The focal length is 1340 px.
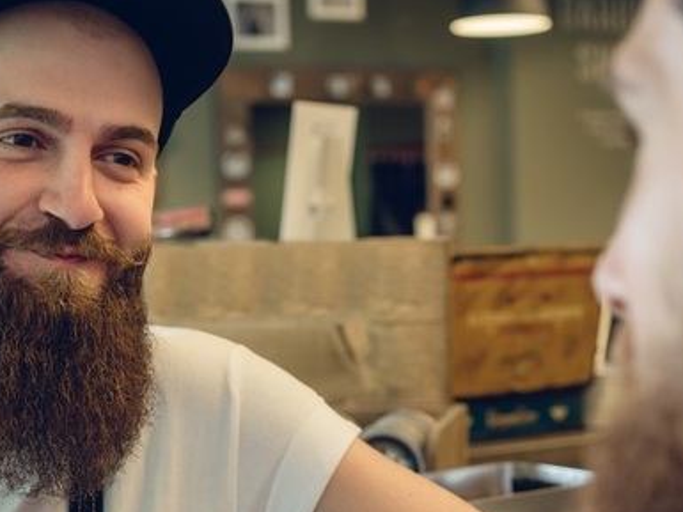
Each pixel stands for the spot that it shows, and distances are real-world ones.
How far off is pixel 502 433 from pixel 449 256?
3.00 ft

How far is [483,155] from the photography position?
776 cm

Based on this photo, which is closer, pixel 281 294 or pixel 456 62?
pixel 281 294

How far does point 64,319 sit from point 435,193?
6122mm

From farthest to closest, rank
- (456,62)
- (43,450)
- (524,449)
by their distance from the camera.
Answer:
(456,62)
(524,449)
(43,450)

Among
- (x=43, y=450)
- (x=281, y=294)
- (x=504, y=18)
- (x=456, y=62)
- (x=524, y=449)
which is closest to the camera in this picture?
(x=43, y=450)

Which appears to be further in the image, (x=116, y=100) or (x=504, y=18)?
(x=504, y=18)

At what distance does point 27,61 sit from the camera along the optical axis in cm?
145

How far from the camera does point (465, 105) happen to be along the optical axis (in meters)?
7.72

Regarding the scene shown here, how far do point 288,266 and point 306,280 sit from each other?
49 millimetres

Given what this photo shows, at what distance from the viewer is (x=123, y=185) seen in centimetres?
148

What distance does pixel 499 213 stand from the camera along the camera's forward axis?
780cm

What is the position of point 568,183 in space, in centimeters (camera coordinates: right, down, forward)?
(133, -42, 793)

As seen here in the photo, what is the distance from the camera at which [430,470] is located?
2.13m

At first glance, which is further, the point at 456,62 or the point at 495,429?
the point at 456,62

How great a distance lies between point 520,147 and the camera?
304 inches

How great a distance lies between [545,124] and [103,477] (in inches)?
262

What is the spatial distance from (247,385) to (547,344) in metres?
2.25

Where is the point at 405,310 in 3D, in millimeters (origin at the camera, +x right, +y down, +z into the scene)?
(133, 115, 2806)

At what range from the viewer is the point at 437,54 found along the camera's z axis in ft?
25.1

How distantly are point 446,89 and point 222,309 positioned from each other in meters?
5.14

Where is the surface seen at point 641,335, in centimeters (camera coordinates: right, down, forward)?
(14, 4, 65)

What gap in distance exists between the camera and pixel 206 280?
2.59 metres
